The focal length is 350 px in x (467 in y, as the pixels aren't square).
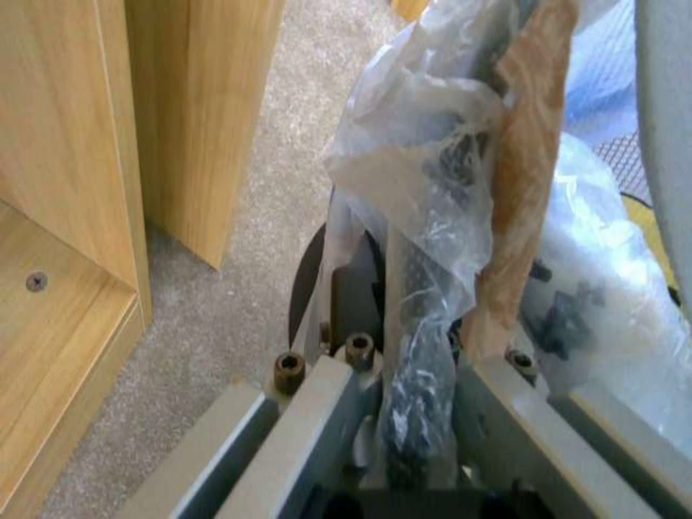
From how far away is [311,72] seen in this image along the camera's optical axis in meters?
0.71

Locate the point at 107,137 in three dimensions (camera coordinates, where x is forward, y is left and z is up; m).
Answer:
(0.197, 0.135, 0.053)

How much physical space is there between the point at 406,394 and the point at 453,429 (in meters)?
0.02

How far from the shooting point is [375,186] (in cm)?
11.1

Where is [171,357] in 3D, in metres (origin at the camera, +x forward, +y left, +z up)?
(0.426, 0.211, -0.087)

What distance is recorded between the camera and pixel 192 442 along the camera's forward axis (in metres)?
0.07

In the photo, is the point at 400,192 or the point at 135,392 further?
the point at 135,392

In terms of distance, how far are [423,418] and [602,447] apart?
0.04 meters

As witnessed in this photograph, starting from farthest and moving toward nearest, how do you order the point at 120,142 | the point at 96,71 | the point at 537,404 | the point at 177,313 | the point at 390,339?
1. the point at 177,313
2. the point at 120,142
3. the point at 96,71
4. the point at 390,339
5. the point at 537,404

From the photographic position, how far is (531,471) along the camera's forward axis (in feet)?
0.24

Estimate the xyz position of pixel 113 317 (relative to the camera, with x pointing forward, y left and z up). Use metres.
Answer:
(0.324, 0.215, -0.038)

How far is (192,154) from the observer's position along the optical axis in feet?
1.12

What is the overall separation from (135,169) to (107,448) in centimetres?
26.1

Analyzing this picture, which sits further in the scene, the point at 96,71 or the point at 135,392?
the point at 135,392

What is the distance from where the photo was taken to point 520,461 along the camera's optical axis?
3.03 inches

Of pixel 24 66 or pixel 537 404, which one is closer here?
pixel 537 404

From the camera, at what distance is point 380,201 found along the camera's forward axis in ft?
0.36

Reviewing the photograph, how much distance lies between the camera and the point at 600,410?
0.08m

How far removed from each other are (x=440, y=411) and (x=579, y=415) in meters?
0.03

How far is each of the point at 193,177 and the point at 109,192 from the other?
0.13 m

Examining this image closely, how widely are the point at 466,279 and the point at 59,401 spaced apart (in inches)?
13.40

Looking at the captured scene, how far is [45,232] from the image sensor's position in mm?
323

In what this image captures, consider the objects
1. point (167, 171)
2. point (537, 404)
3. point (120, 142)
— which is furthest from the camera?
point (167, 171)
